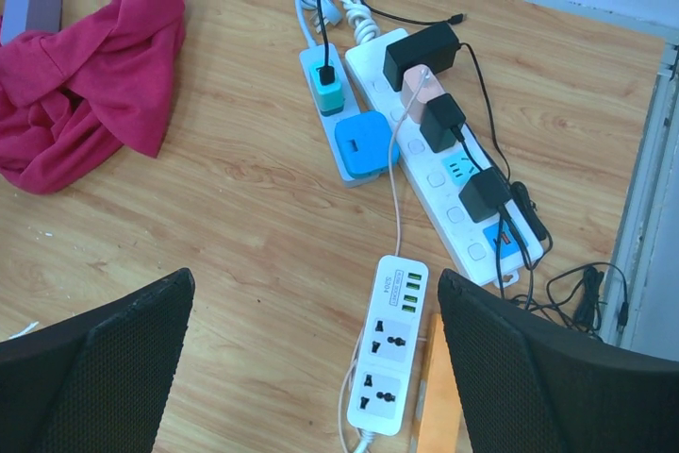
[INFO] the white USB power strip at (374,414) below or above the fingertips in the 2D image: below
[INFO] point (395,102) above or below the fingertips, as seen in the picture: above
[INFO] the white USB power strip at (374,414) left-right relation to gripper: right
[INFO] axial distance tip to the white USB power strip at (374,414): 2.2 centimetres
